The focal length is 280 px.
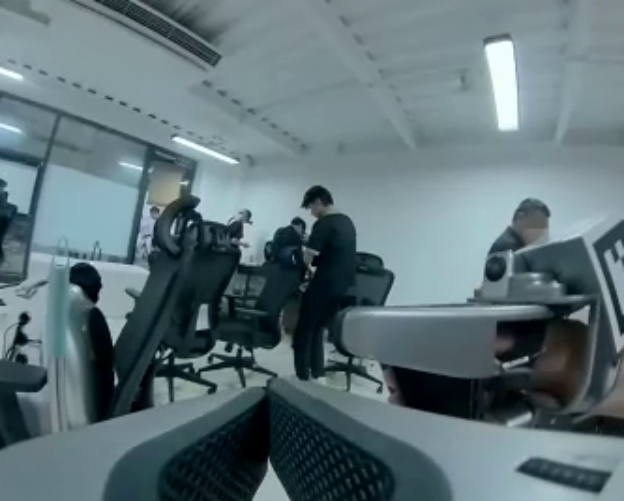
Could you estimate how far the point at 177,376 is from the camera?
5.424 ft

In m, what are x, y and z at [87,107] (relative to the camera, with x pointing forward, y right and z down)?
(2.895, -3.048, -2.011)

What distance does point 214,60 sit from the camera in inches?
77.86

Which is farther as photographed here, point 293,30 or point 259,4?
point 293,30

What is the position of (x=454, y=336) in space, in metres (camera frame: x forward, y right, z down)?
(0.114, 0.061, 0.036)

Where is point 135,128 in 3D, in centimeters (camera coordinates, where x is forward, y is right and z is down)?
(353.6, -261.2, -187.0)

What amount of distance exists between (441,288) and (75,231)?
15.764 ft

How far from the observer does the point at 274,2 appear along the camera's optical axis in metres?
1.651

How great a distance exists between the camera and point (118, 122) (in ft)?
10.884

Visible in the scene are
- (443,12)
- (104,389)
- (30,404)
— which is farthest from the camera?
(443,12)

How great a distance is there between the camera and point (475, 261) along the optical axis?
114.92 inches

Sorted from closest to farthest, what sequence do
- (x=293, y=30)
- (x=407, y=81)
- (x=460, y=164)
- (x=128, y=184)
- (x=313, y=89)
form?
(x=293, y=30) → (x=407, y=81) → (x=313, y=89) → (x=460, y=164) → (x=128, y=184)

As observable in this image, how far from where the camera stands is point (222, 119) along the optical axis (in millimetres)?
3542

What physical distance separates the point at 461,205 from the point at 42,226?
5315 mm

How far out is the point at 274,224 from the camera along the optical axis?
4.442 m

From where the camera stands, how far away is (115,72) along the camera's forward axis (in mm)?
2415

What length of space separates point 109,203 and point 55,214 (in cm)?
82.0

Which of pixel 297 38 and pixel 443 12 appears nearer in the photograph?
pixel 443 12

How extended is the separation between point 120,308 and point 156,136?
9.137 feet

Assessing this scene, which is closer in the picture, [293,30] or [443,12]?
[443,12]

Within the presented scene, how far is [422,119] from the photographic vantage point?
3.048 metres

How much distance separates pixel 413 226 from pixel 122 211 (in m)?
4.126

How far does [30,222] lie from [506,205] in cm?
577.9
